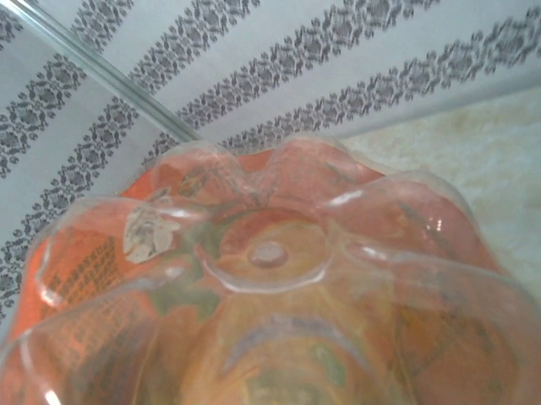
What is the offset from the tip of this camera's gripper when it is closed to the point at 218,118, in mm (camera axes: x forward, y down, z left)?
(706, -246, 126)

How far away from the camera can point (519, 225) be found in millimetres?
375

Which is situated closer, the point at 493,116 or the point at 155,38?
the point at 493,116

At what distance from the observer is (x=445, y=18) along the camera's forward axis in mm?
433

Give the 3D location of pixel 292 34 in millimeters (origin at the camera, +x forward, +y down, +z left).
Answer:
(533, -278, -34)

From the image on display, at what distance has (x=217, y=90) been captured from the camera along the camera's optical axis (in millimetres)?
713

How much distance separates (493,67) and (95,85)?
2.542 ft

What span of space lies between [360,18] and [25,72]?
655 mm

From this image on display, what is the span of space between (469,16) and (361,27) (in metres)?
0.14

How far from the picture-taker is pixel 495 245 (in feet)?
1.25

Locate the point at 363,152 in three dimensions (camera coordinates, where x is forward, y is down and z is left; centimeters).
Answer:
(62.8, -10.2, -17.6)

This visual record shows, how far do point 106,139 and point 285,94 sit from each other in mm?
425

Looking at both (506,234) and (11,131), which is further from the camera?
(11,131)

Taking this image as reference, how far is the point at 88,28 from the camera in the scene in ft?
2.22

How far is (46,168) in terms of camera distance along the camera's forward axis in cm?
67.7

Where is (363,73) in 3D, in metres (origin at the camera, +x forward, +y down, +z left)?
(0.551, -0.221, -0.154)

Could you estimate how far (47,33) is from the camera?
68.5cm

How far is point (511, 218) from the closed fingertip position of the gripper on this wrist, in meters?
0.41

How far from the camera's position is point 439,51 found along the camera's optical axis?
1.553 feet

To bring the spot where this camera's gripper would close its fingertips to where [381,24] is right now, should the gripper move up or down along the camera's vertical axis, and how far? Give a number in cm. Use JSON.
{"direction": "up", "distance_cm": 29.5}

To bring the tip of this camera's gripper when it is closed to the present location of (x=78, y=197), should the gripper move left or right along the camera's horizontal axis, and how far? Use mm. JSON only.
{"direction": "left", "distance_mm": 417}

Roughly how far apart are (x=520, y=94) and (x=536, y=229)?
0.706 ft

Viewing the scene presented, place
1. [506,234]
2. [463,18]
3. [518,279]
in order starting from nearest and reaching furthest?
[518,279], [506,234], [463,18]

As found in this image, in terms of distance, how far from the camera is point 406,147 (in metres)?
0.56

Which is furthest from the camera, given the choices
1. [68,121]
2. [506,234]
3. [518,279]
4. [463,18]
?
[68,121]

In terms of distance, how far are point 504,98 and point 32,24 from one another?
0.87 m
